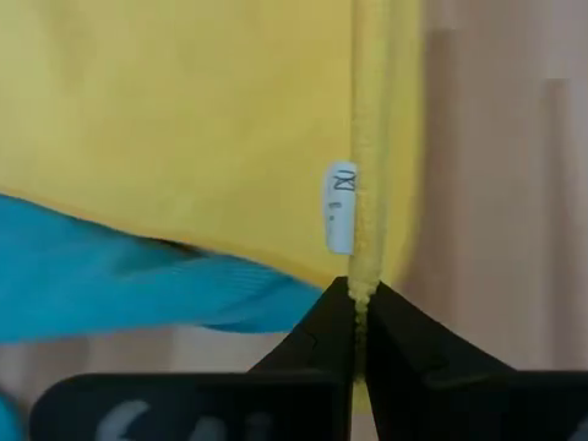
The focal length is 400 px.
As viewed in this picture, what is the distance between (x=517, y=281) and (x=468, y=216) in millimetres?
38

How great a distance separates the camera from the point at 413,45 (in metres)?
0.202

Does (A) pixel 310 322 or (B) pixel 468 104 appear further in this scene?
(B) pixel 468 104

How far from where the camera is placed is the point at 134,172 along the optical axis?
0.201 meters

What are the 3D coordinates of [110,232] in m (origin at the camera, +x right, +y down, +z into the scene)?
(-0.090, 0.006, 0.200)

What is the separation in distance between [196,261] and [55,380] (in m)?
0.098

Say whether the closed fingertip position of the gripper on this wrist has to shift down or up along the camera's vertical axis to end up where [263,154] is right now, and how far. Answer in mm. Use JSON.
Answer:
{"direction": "up", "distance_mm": 53}

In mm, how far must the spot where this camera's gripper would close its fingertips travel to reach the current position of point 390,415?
39

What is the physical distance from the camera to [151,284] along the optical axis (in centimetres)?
17.8

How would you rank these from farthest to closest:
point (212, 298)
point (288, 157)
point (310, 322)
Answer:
point (288, 157) → point (212, 298) → point (310, 322)

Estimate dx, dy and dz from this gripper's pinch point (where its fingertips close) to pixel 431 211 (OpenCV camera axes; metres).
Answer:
(0.051, -0.025, 0.082)

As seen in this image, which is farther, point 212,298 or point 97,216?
point 97,216

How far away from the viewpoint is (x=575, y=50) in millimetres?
192

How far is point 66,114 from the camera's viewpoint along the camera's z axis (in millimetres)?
209

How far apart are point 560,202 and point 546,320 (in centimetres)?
5.7

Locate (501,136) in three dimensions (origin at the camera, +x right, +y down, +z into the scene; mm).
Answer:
(103, -42, 191)

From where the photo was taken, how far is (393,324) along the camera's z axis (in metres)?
0.074

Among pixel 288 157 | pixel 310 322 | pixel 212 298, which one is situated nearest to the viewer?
pixel 310 322

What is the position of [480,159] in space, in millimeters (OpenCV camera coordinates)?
(92, -30, 191)

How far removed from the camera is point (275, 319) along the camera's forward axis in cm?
18.0

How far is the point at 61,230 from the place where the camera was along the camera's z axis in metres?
0.199

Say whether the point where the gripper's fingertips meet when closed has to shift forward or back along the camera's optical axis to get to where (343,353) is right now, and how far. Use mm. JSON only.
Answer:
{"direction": "back", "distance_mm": 45}

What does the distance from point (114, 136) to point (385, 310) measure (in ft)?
0.580

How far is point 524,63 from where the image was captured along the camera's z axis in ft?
0.637

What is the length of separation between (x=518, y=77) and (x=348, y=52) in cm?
8.7

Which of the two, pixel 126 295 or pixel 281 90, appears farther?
pixel 281 90
